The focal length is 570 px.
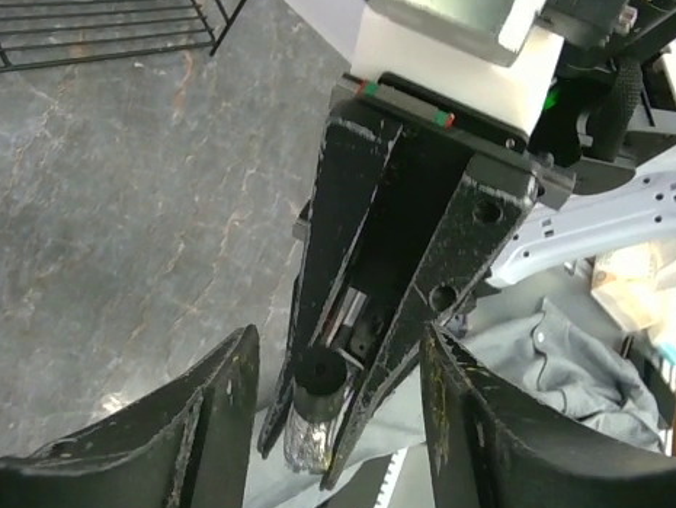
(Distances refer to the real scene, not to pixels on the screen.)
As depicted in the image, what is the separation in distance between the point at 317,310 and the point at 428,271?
1.55 inches

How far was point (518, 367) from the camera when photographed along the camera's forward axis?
0.679 m

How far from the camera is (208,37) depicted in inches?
25.10

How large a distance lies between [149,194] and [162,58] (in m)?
0.158

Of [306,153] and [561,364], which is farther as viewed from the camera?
[561,364]

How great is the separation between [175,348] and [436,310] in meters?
0.372

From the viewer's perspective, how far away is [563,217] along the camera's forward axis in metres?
0.492

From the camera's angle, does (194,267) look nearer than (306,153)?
Yes

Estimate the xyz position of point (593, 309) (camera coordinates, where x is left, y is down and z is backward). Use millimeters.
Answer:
(-397, 86, -874)

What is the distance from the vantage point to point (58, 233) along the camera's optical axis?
0.482 m

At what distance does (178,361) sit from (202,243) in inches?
4.60

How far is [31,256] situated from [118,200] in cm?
9.1

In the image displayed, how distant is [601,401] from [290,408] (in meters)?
0.632

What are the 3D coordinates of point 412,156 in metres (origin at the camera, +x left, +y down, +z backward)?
(-0.023, -0.030, -0.177)

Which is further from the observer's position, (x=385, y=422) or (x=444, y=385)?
(x=385, y=422)

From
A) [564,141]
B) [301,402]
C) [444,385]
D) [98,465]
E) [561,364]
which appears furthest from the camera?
[561,364]

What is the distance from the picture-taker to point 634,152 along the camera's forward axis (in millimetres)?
277

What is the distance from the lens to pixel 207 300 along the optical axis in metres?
0.536

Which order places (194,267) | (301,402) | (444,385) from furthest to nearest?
(194,267) > (301,402) > (444,385)

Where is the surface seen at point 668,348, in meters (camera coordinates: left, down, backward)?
(-0.537, 0.154, -0.910)

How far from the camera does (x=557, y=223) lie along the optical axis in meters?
0.494

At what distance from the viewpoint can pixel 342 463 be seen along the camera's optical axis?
19.6 cm

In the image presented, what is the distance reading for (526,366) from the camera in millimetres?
682
